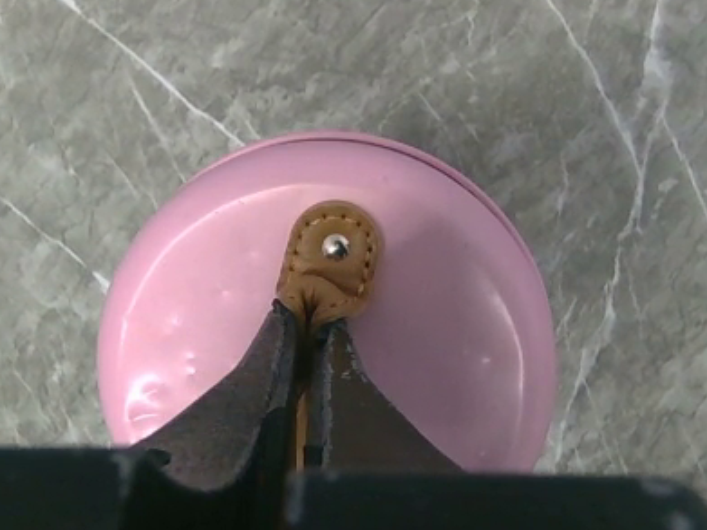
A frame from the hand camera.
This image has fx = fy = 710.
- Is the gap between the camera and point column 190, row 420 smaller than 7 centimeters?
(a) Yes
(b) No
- b
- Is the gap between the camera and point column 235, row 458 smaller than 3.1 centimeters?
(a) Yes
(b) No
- b
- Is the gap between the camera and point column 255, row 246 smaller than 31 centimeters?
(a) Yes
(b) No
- a
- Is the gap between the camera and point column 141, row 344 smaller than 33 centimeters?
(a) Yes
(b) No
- a
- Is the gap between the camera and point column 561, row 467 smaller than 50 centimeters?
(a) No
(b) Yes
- b
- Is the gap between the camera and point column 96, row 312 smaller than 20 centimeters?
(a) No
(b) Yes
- a
